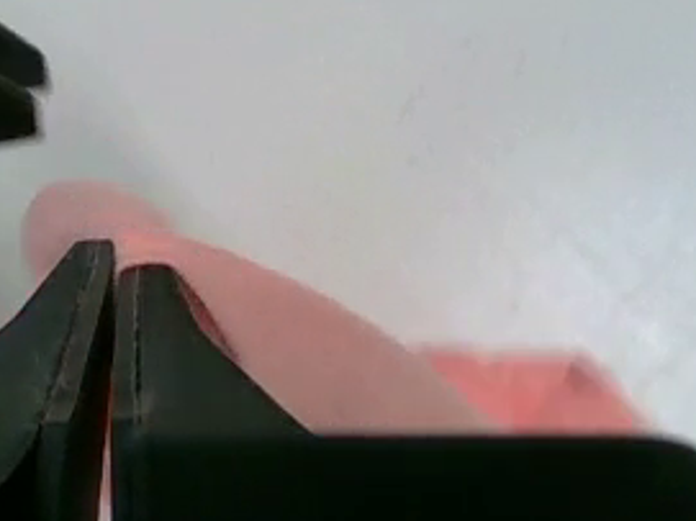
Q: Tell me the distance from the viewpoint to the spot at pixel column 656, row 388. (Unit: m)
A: 0.493 m.
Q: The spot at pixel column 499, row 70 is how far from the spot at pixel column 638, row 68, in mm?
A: 68 mm.
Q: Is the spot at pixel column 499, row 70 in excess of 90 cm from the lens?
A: No.
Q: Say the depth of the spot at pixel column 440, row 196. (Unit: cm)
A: 53.9 cm.
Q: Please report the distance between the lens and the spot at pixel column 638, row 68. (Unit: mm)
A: 544 mm.
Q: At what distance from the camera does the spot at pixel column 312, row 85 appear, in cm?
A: 57.1 cm.
